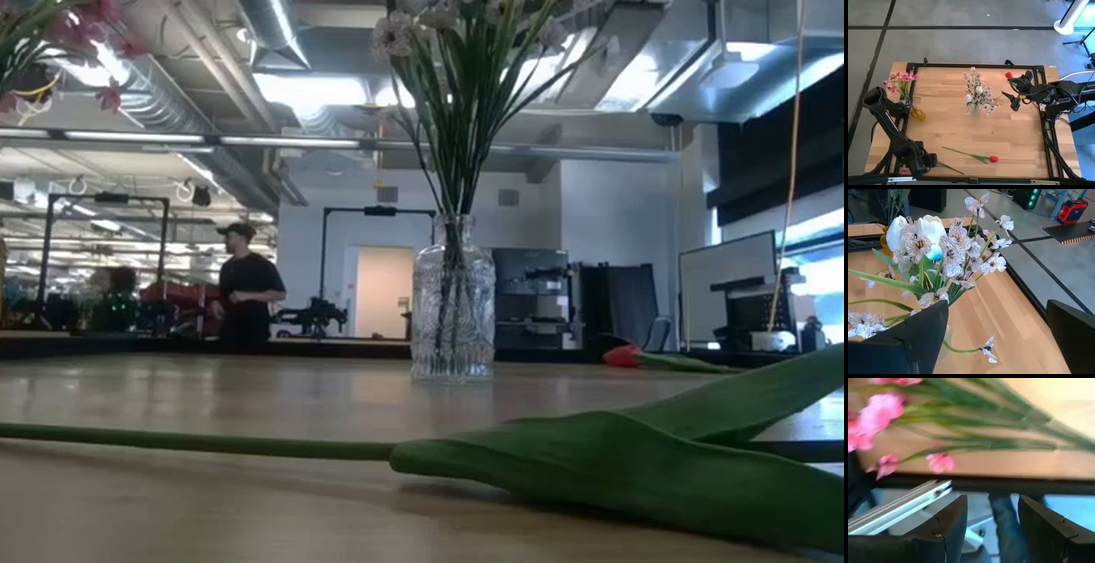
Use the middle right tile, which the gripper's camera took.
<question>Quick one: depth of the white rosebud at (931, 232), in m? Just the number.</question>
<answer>0.18</answer>
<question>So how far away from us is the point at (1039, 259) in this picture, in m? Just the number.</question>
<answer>2.14</answer>
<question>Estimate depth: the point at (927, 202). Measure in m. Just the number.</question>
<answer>2.51</answer>
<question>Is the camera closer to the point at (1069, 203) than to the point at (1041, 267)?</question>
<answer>Nope</answer>
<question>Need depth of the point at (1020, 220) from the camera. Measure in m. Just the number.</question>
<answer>2.80</answer>
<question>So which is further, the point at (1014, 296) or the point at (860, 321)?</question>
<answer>point at (1014, 296)</answer>
